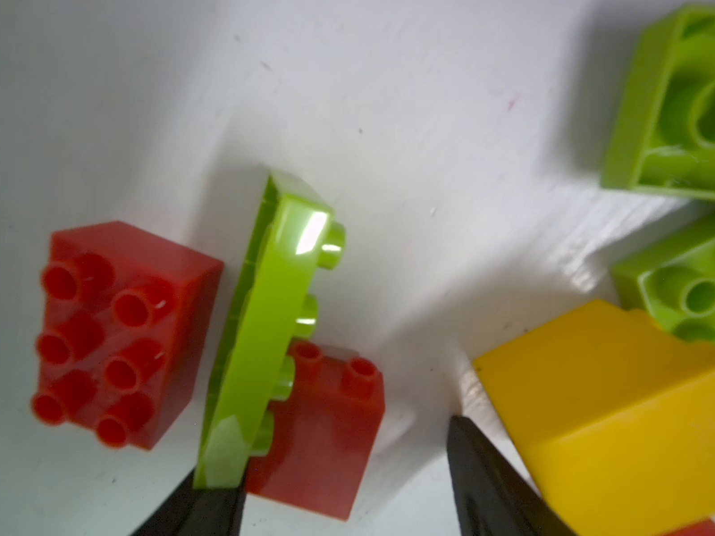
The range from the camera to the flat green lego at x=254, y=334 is 56 mm.
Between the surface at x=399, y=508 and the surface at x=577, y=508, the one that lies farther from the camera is the surface at x=399, y=508.
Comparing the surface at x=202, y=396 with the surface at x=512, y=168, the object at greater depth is the surface at x=202, y=396.
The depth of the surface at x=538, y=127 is 73 mm.
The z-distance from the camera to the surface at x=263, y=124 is 75 mm.
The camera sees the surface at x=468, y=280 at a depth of 84 mm.
